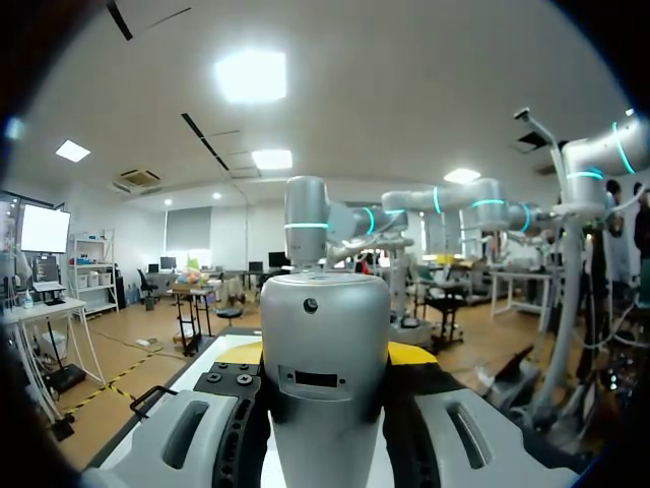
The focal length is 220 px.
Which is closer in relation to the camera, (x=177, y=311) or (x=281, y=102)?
(x=281, y=102)

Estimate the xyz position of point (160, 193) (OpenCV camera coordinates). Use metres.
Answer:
(-3.619, -1.238, 3.435)

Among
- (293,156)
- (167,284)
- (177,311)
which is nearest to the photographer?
(293,156)

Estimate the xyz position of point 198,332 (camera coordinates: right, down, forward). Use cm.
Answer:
(-170.9, 105.8, 227.6)

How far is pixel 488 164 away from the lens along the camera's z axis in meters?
2.955

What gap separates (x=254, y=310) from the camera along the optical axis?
3819 mm

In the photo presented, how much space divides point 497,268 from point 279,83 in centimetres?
437.3

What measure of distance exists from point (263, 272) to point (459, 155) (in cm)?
446.8

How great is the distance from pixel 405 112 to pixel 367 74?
0.763m

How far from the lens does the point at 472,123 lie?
1.910m

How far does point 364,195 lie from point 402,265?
3.212 m

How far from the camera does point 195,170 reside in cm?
307.2

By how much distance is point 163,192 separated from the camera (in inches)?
134.65

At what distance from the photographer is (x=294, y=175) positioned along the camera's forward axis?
13.015ft

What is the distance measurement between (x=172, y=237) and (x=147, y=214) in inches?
38.47

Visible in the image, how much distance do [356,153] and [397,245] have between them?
181.2 cm

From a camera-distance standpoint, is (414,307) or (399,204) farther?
(414,307)

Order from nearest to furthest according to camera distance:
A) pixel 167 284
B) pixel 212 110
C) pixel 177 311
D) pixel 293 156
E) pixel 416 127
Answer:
pixel 212 110 < pixel 416 127 < pixel 293 156 < pixel 177 311 < pixel 167 284

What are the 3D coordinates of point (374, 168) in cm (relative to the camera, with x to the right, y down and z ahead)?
(80.7, -152.2, 367.5)

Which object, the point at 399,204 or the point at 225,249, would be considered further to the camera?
the point at 225,249

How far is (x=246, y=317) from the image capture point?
3.365 m

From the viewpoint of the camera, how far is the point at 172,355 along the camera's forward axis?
67.20 inches

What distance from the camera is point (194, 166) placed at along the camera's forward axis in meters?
2.899
